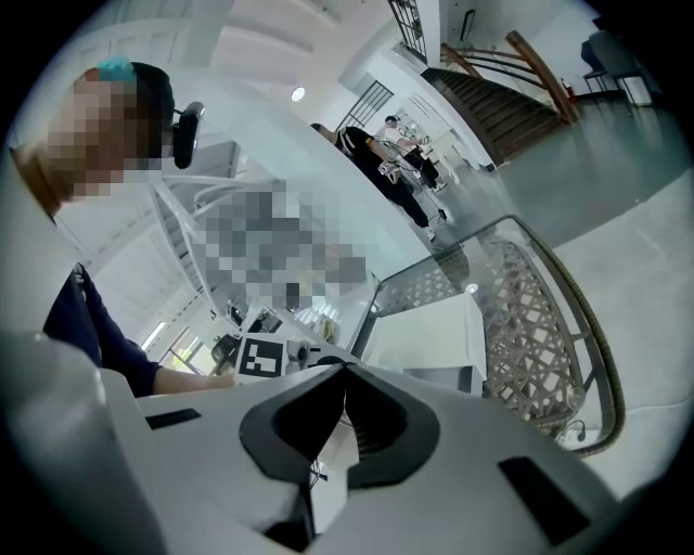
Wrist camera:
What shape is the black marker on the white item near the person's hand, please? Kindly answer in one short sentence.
The black marker is square.
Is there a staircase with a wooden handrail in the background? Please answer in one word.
Yes
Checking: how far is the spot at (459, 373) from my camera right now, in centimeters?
22.8 centimeters.
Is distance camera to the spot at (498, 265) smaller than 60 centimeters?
Yep.
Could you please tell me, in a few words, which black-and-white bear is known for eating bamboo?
The giant panda
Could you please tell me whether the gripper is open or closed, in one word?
Closed
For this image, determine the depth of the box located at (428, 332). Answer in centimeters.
28.8 centimeters.
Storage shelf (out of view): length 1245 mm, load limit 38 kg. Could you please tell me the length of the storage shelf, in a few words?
1245 mm
